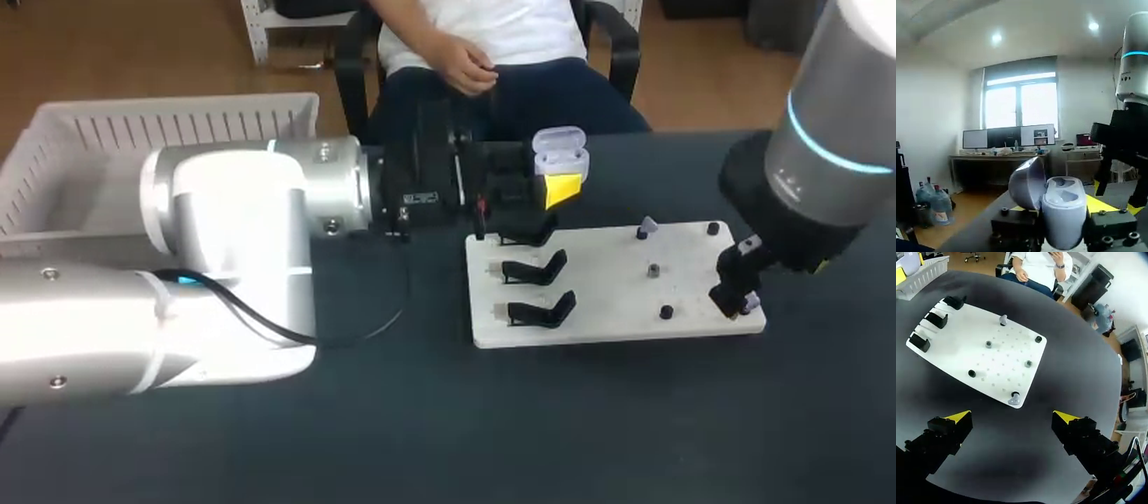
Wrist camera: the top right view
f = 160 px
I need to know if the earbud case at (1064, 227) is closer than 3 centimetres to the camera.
No

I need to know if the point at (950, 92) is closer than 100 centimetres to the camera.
No

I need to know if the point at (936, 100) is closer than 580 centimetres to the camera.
Yes

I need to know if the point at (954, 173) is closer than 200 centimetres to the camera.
No

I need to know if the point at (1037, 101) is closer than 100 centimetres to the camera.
No

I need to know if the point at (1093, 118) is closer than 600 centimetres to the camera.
Yes

